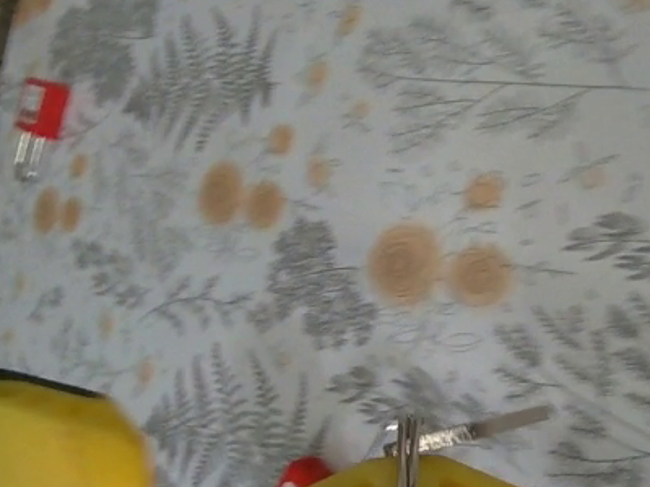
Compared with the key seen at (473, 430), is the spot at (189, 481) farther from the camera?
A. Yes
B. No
A
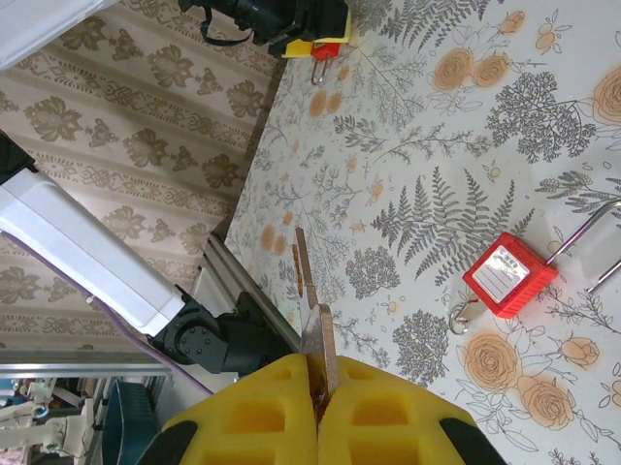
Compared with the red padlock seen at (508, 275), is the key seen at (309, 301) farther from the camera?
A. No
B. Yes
A
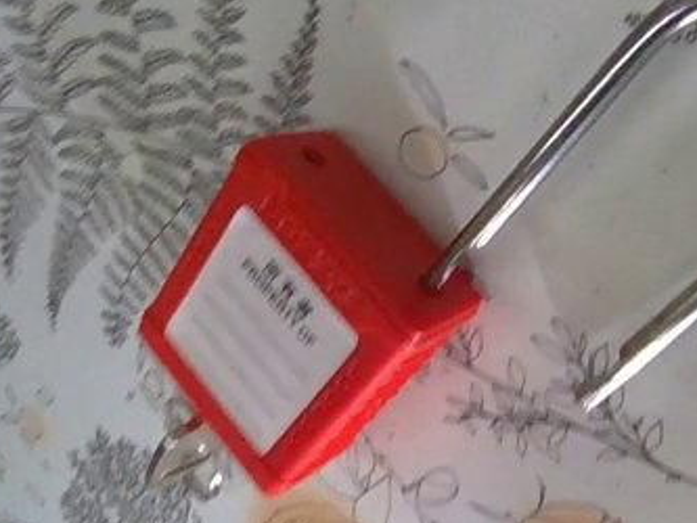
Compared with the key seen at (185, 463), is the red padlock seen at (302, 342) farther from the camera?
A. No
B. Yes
A
